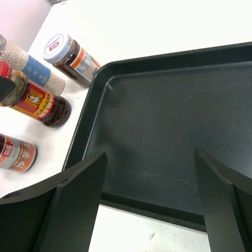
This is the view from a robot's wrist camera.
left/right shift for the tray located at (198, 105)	right by 6.5cm
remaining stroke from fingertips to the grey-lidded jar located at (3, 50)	24.9cm
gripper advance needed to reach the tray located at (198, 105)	13.5cm
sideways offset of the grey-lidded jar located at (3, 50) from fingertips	left by 25.7cm
